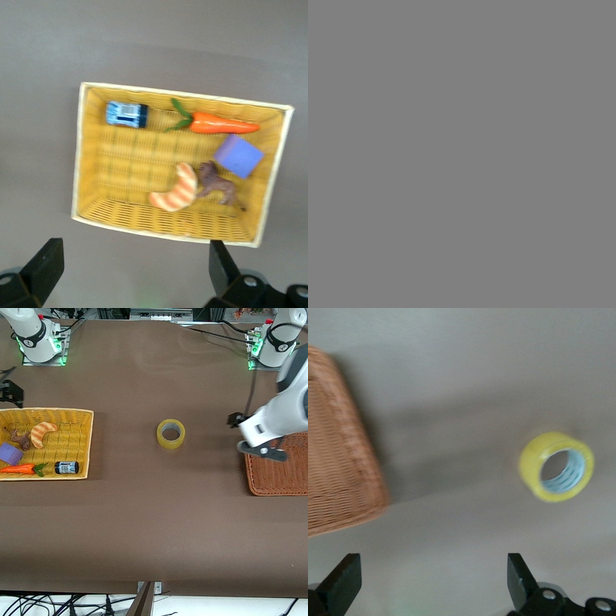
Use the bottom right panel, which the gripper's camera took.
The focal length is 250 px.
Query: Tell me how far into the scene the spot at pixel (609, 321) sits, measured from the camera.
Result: Somewhere near 378 millimeters.
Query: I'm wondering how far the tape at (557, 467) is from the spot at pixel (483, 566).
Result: ~242 millimeters
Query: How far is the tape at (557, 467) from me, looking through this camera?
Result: Its depth is about 451 millimeters.
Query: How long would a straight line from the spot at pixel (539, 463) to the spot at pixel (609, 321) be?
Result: They're about 231 millimeters apart.
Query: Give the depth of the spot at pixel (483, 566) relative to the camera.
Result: Looks like 499 millimeters.
